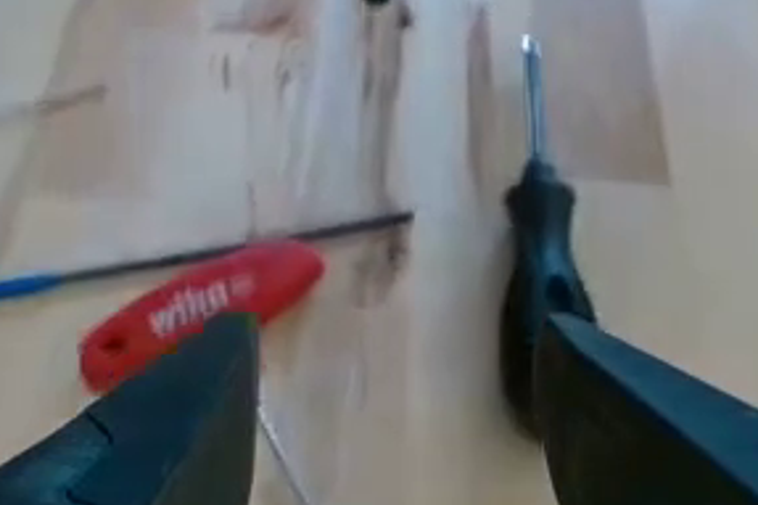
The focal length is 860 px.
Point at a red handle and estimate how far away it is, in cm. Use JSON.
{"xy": [254, 278], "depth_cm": 25.7}
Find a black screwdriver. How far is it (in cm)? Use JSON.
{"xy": [542, 292], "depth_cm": 24.4}
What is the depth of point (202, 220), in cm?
28.5
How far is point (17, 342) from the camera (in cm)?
26.1
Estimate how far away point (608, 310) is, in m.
0.265
